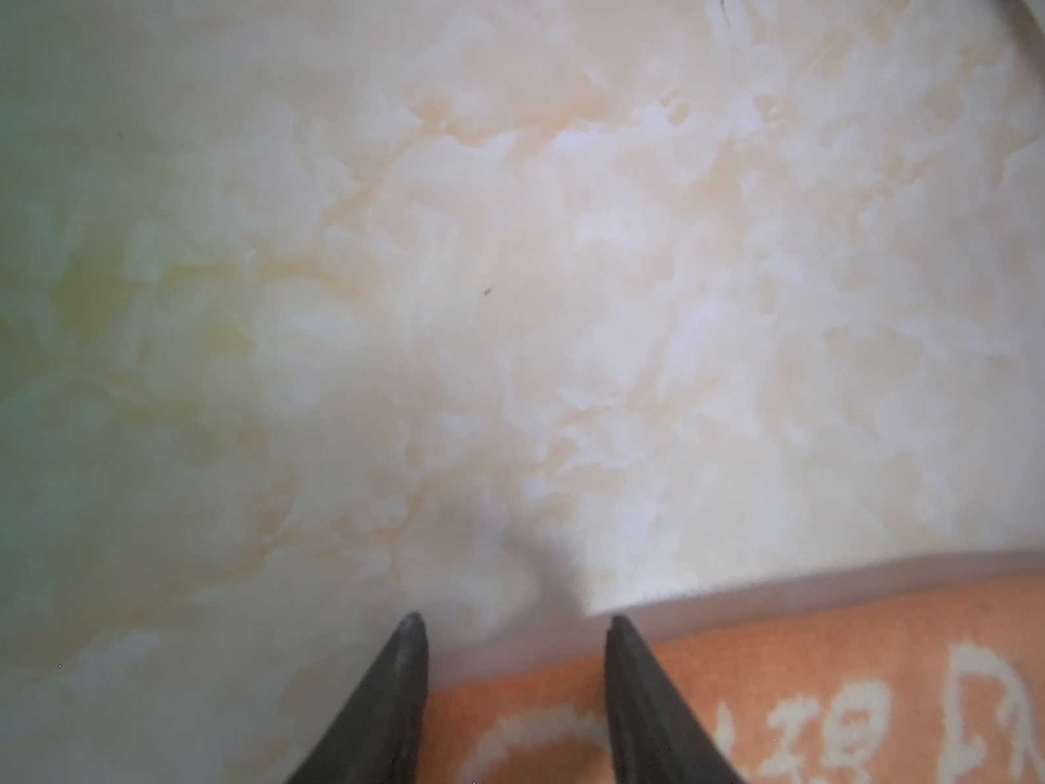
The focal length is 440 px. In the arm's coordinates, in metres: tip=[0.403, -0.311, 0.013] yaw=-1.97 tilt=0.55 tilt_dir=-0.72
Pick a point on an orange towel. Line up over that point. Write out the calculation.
Orange towel: at (988, 681)
Going straight down, the gripper lands at: (505, 630)
Offset right in the picture ~ 0.124 m
Offset up in the picture ~ -0.019 m
Picture right, in the arm's axes = (cos(yaw), sin(yaw)) = (cos(-1.97), sin(-1.97)) = (-0.389, -0.921)
Picture up, in the arm's axes = (-sin(yaw), cos(yaw)) = (0.921, -0.389)
Move = offset right * picture right + offset up * picture up = 0.124 * (-0.389, -0.921) + (-0.019) * (0.921, -0.389) = (-0.066, -0.107) m
Target = tip + move = (0.403, -0.311) + (-0.066, -0.107) = (0.337, -0.418) m
Length of the move = sqrt((-0.066)**2 + (-0.107)**2) = 0.126 m
Lined up to begin with (within 0.02 m)? 0.126 >= 0.02, so no
